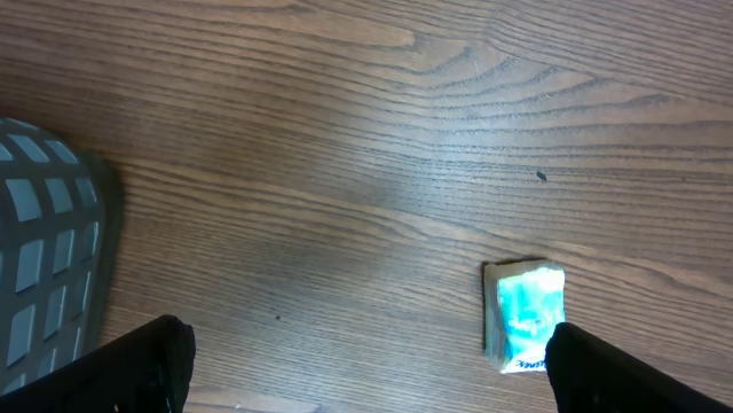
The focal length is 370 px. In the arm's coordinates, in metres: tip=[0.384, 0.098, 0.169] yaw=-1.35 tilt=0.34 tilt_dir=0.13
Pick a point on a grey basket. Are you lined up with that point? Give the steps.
Grey basket: pixel (54, 279)
Going straight down, the gripper lands at: (358, 225)
Offset right in the picture ≈ -0.154 m
Offset up in the picture ≈ -0.016 m
Picture right, in the arm's axes = (cos(yaw), sin(yaw)) = (cos(-1.35), sin(-1.35)) = (0.219, -0.976)
Picture up, in the arm's axes = (-sin(yaw), cos(yaw)) = (0.976, 0.219)
Move = offset right · picture right + offset up · picture up = -0.154 · (0.219, -0.976) + (-0.016) · (0.976, 0.219) = (-0.049, 0.147) m
New position = tip + move = (0.384, 0.098) + (-0.049, 0.147) = (0.335, 0.245) m
Distance to move = √((-0.049)² + 0.147²) = 0.155 m
Lined up (within 0.02 m)? 0.155 ≥ 0.02, so no
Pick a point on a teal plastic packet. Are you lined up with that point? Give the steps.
Teal plastic packet: pixel (522, 285)
Going straight down, the gripper lands at: (358, 225)
Offset right in the picture ≈ 0.110 m
Offset up in the picture ≈ -0.035 m
Picture right, in the arm's axes = (cos(yaw), sin(yaw)) = (cos(-1.35), sin(-1.35)) = (0.219, -0.976)
Picture up, in the arm's axes = (-sin(yaw), cos(yaw)) = (0.976, 0.219)
Move = offset right · picture right + offset up · picture up = 0.110 · (0.219, -0.976) + (-0.035) · (0.976, 0.219) = (-0.010, -0.115) m
New position = tip + move = (0.384, 0.098) + (-0.010, -0.115) = (0.374, -0.017) m
Distance to move = √((-0.010)² + (-0.115)²) = 0.115 m
Lined up (within 0.02 m)? 0.115 ≥ 0.02, so no
